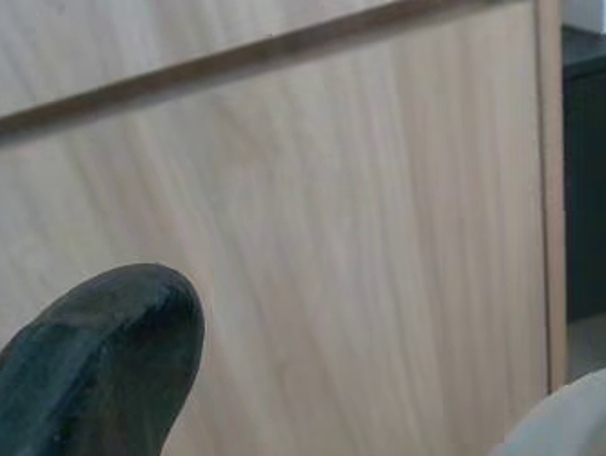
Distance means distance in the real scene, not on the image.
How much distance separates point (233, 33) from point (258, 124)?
0.066m

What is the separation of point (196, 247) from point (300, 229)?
0.082m

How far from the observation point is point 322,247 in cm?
60.2

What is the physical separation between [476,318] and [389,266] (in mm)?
111

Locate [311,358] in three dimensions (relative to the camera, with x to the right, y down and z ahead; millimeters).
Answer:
(8, 117, 653)

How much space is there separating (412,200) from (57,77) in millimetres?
279

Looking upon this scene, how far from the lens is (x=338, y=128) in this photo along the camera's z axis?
1.826ft

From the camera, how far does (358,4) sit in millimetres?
521

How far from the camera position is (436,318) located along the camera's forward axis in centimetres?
66.0

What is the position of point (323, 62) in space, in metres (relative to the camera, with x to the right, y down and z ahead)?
(0.015, -0.116, 0.532)

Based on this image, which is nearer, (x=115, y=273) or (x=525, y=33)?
(x=115, y=273)

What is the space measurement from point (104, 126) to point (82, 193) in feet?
0.176

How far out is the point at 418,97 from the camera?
558 mm

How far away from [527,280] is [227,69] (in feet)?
1.073

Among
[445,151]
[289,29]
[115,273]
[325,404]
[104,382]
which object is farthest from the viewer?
[325,404]

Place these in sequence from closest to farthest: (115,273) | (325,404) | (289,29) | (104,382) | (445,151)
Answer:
(104,382) < (115,273) < (289,29) < (445,151) < (325,404)

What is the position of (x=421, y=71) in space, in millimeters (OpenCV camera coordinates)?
(88, -114, 550)

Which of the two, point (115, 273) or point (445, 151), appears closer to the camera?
point (115, 273)

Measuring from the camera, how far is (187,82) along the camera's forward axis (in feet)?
1.741

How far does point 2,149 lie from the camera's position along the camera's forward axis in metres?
0.516

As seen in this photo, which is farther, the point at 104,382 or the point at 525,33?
the point at 525,33

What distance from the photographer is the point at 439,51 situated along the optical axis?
0.546 m

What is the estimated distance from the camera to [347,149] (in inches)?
22.31
